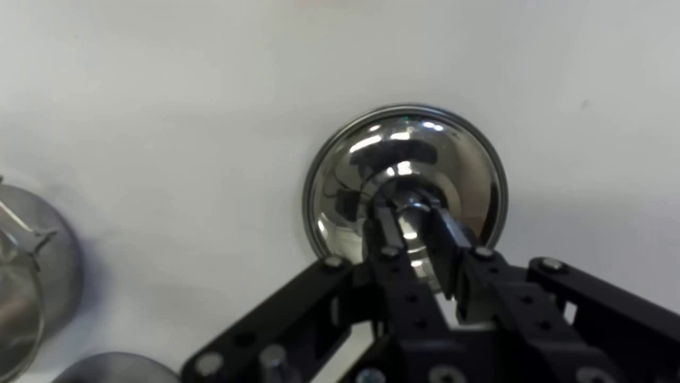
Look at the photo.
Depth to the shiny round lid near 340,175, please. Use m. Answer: 0.18 metres
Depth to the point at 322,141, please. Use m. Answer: 0.18 metres
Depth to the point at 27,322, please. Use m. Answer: 0.17 metres
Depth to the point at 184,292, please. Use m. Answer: 0.20 metres
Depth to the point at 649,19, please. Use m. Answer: 0.17 metres
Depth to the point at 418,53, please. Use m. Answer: 0.17 metres
